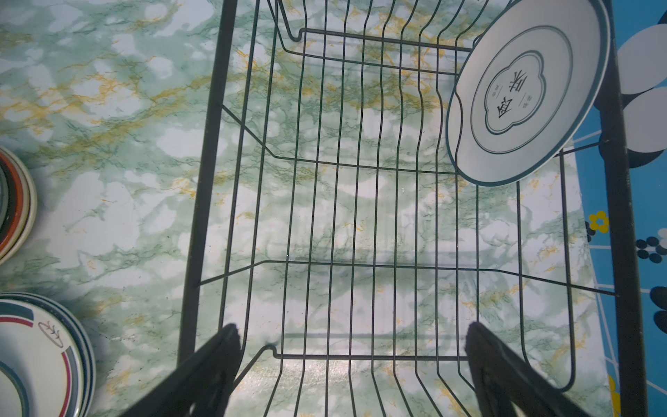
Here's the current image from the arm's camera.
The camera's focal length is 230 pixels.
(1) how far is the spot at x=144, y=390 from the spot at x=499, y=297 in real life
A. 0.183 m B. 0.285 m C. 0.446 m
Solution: C
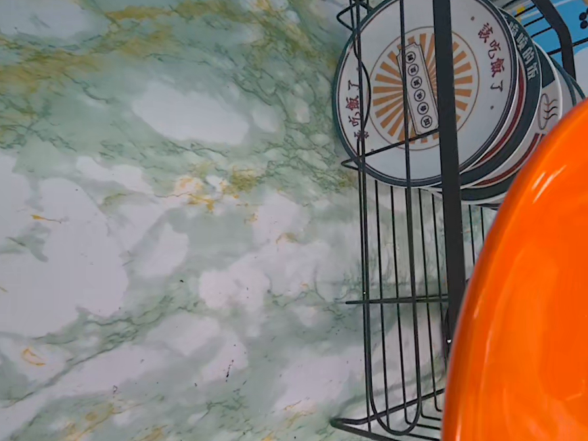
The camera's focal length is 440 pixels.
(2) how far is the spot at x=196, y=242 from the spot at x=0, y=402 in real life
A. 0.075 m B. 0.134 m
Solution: B
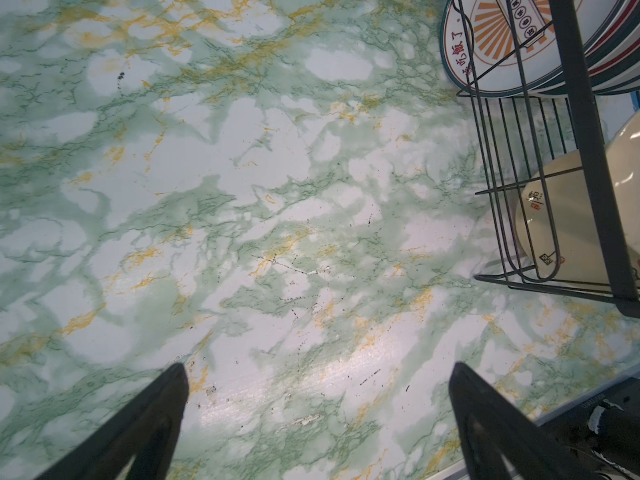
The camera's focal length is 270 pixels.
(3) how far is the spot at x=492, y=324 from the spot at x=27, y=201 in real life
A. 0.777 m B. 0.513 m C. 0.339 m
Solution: B
